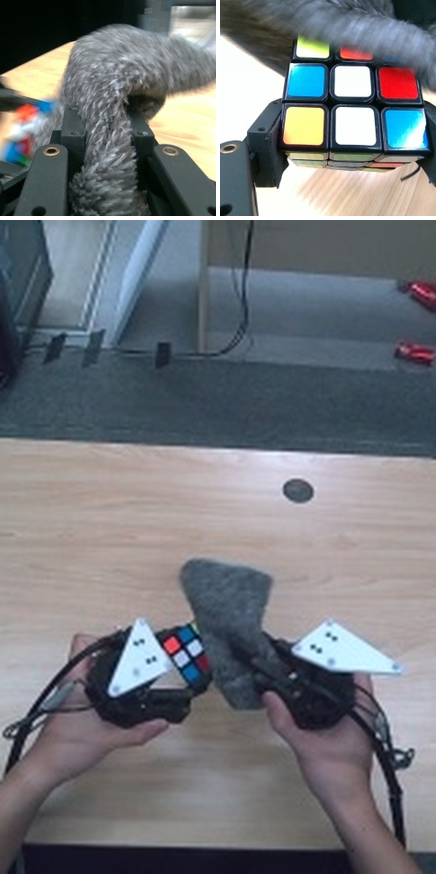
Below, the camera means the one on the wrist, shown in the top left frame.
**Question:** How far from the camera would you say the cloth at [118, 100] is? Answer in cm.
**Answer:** Roughly 7.9 centimetres.

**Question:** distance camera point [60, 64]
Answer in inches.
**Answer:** Roughly 20.1 inches.

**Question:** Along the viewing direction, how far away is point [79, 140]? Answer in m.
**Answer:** Roughly 0.074 metres.

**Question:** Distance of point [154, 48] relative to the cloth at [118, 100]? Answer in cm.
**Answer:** Roughly 3.6 centimetres.

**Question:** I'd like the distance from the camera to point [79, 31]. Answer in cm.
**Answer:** Roughly 139.5 centimetres.

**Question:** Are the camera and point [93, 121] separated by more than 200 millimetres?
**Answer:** No.

